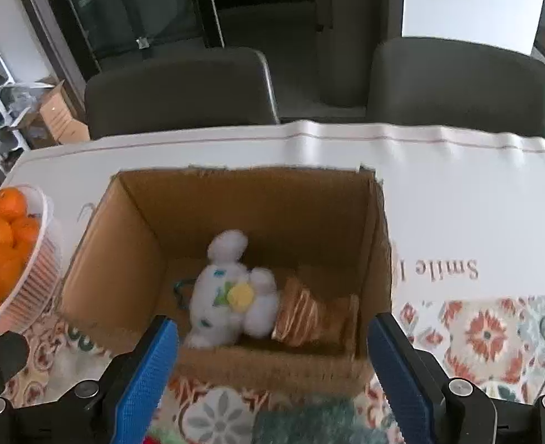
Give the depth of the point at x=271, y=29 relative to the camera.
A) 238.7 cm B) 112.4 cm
A
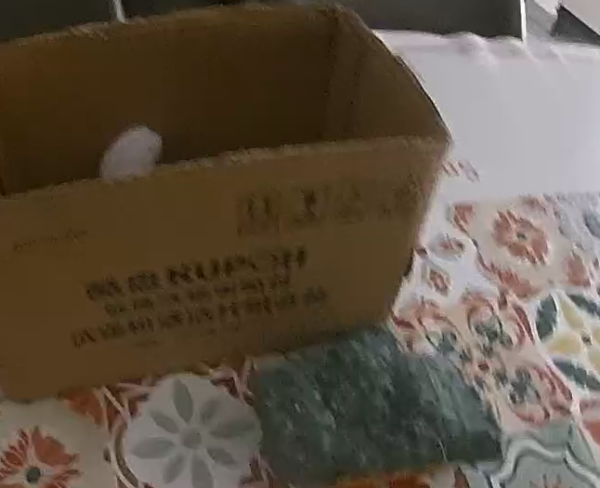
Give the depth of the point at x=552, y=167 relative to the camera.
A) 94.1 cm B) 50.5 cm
B
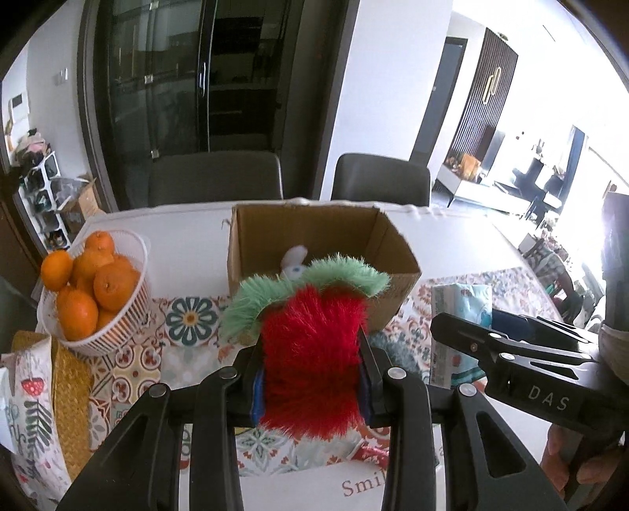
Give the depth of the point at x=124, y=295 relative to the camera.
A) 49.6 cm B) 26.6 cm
B
